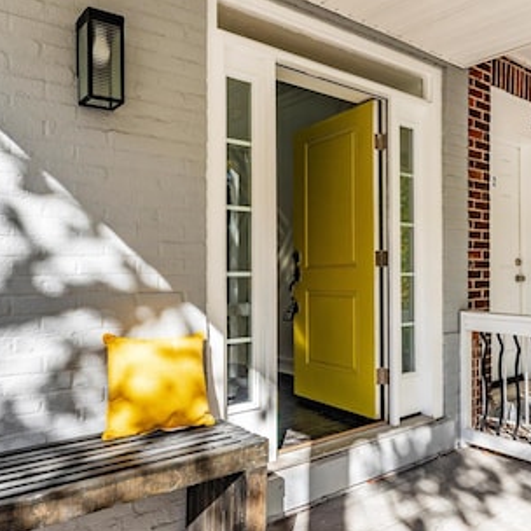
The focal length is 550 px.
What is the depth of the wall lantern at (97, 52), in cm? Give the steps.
Edges: (99, 9), (101, 109)
Real span: about 38.5 cm
Span in pixels = sqrt((101 - 99)^2 + (109 - 9)^2) = 100 px
Distance = focal length * real span / span in pixels = 550 * 38.5 / 100 = 211.8 cm
